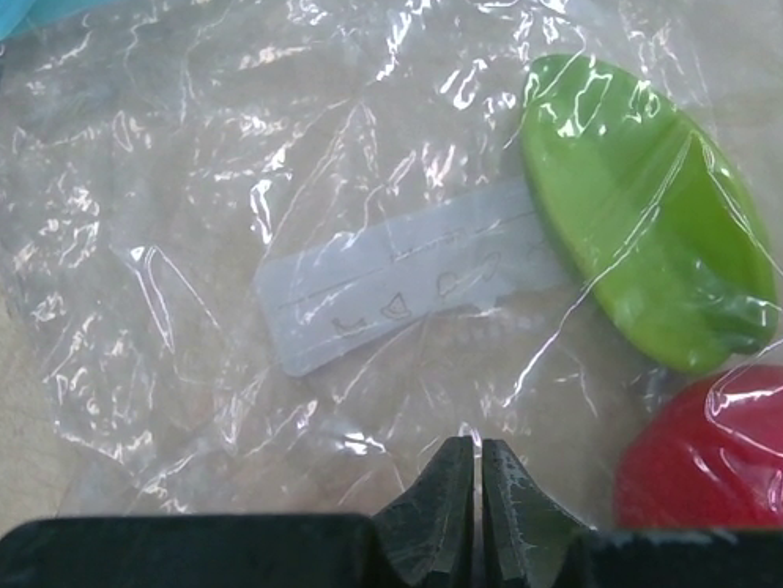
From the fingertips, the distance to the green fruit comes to 2.9 in.
